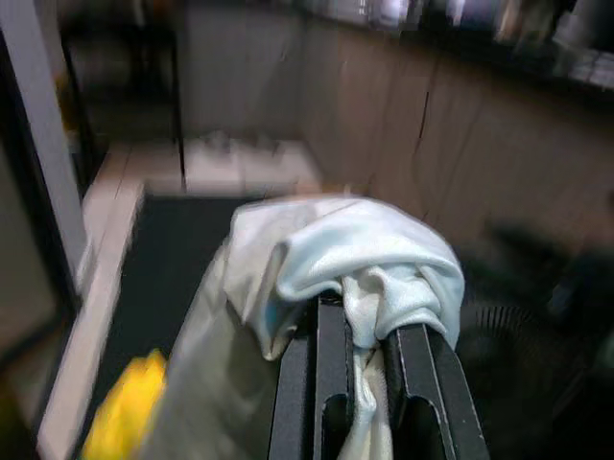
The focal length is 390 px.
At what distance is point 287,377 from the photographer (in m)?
0.07

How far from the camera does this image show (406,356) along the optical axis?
2.88 inches

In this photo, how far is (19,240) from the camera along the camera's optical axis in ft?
2.82

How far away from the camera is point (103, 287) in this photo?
1109 millimetres

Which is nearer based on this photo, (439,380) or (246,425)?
(439,380)

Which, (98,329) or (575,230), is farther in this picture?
(98,329)

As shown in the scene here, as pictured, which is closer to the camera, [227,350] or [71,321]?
[227,350]

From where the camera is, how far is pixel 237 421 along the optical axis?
0.11m

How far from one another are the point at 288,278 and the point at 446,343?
0.04 meters

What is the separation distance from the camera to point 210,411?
11.8 centimetres

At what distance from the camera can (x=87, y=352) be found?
0.94 meters

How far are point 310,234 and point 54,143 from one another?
1114mm

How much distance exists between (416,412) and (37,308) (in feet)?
3.70

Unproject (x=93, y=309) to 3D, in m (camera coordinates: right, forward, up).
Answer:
(-0.573, 1.043, -0.209)

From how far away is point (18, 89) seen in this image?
0.82m

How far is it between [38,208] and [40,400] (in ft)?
1.35

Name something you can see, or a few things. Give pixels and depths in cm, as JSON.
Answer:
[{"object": "white garment", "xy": [355, 259], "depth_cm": 8.6}]

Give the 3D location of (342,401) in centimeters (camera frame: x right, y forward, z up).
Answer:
(0.6, 6.8, -2.9)
